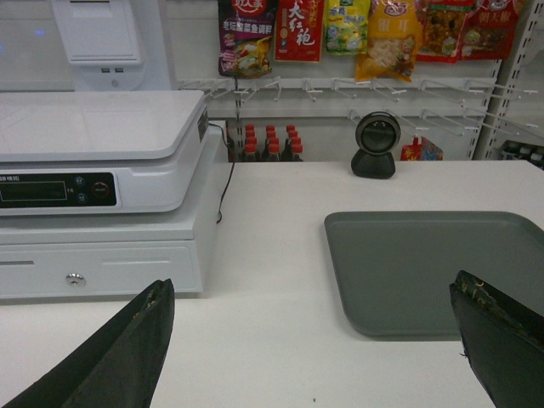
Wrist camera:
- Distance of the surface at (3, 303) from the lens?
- Approx. 16.5 inches.
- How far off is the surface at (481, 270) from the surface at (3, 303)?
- Approx. 24.4 inches.
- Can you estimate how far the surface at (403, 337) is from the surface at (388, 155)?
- Approx. 17.6 inches.
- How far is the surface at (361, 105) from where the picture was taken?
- Approx. 46.6 inches.
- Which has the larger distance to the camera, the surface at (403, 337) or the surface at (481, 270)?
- The surface at (481, 270).
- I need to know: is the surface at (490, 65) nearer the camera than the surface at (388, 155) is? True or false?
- False.
